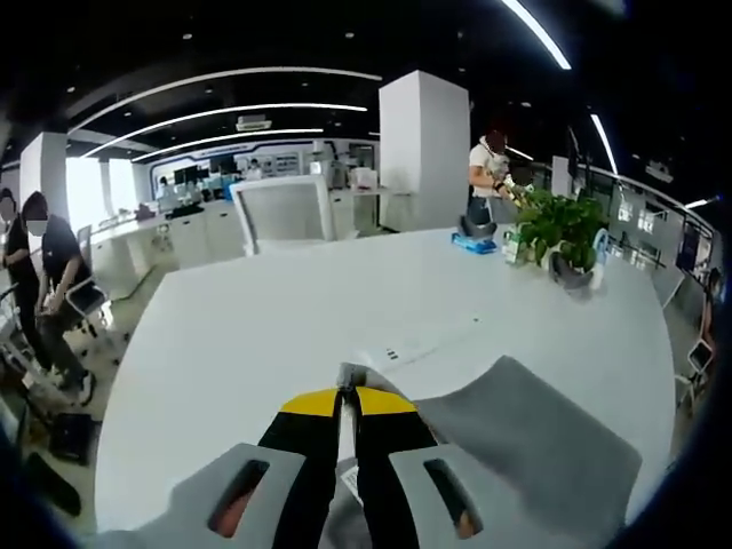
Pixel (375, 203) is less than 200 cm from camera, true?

no

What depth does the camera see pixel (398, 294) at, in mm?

It's about 535 mm away.

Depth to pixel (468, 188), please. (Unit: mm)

Roughly 3368 mm.

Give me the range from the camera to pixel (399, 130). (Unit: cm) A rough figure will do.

Approximately 316 cm.

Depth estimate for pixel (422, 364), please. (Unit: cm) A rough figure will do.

It's about 34 cm away.

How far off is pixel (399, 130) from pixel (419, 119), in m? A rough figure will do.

Best guess: 0.48 m.

